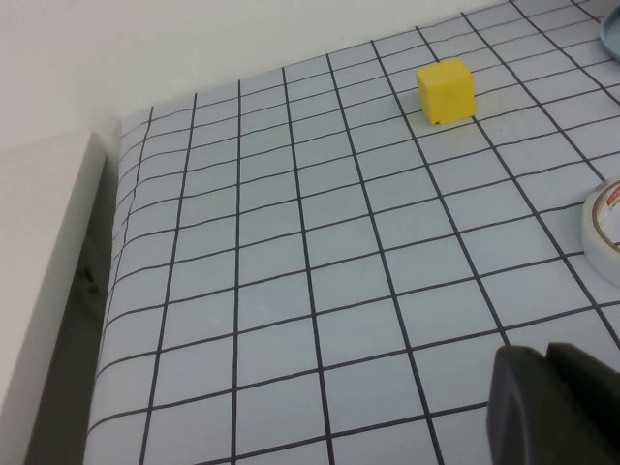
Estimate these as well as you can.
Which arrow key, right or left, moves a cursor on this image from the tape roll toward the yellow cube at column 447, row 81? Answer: left
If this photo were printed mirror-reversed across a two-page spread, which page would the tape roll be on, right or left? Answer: left
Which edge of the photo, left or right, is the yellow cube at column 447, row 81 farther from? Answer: left
